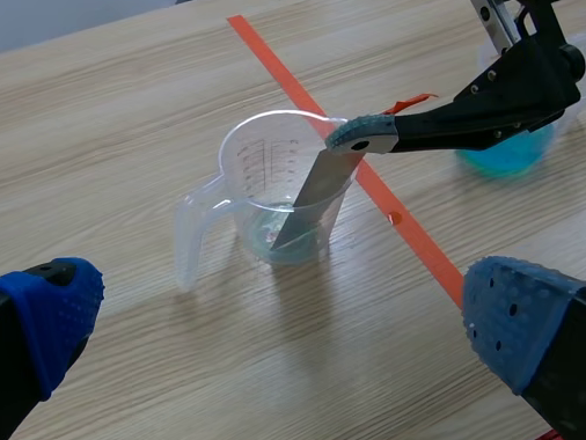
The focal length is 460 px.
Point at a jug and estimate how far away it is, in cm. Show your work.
Location: (268, 153)
Edges: (243, 122), (276, 264)
Apparent span = sqrt((276 - 243)^2 + (264 - 122)^2) = 146 px
True span ≈ 11.0 cm
Depth = focal length * true span / apparent span = 460 * 11.0 / 146 = 34.7 cm
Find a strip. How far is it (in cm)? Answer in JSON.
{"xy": [449, 278], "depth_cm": 34.7}
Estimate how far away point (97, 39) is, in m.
0.551
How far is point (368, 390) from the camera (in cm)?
30.6
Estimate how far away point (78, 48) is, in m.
0.544
